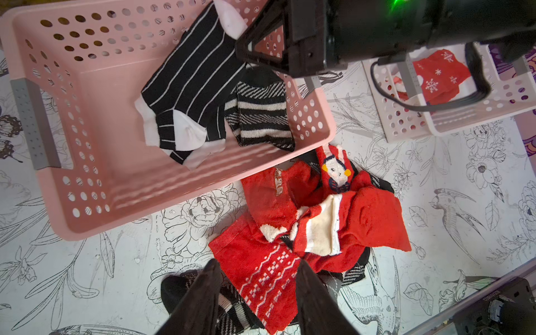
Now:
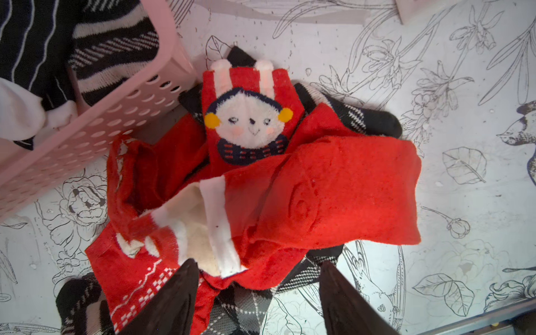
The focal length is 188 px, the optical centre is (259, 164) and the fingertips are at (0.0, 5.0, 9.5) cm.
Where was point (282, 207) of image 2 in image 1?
[357, 218]
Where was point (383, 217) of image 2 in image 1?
[395, 232]
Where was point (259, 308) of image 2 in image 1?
[337, 287]
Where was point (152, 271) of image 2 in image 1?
[267, 260]
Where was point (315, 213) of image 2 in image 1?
[369, 224]
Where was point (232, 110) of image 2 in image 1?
[332, 165]
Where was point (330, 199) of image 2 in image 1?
[375, 218]
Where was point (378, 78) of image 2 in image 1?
[379, 164]
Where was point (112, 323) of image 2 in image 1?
[242, 296]
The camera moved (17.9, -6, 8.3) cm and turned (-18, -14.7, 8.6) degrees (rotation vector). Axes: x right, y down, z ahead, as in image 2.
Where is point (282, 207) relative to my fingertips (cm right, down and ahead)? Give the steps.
Match in image 1: (357, 218)
Lens distortion: small
Corrected for the turn = (357, 218) rotated by (18, 14.7, -8.6) degrees = (429, 140)
Disparity in x = 429 - 282 = 147 px
Pixels from centre = 429 - 259 = 170 px
Depth = (focal length * move right - pixels from centre * move ahead) / disparity = (188 * 17.9 - 170 * 8.3) / 147 = (3365.2 - 1411) / 147 = 1954.2 / 147 = 13.3 cm
Right of the camera ~ 1.7 cm
Down from the camera ~ 2.8 cm
Offset = (right, down, depth) - fingertips = (1.7, 2.8, 13.3) - (0.0, 5.0, 9.5) = (1.7, -2.2, 3.8) cm
Would closing now pinch that exact spot? no
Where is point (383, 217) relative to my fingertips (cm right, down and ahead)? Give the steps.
Match in image 1: (395, 232)
Lens distortion: small
Corrected for the turn = (395, 232) rotated by (18, 14.7, -8.6) degrees = (483, 150)
Disparity in x = 483 - 383 = 100 px
Pixels from centre = 483 - 259 = 224 px
Depth = (focal length * move right - pixels from centre * move ahead) / disparity = (188 * 17.9 - 224 * 8.3) / 100 = (3365.2 - 1859.2) / 100 = 1506 / 100 = 15.1 cm
Right of the camera ~ 10.0 cm
Down from the camera ~ 4.0 cm
Offset = (right, down, depth) - fingertips = (10.0, 4.0, 15.1) - (0.0, 5.0, 9.5) = (10.0, -1.0, 5.6) cm
Would closing now pinch that exact spot? no
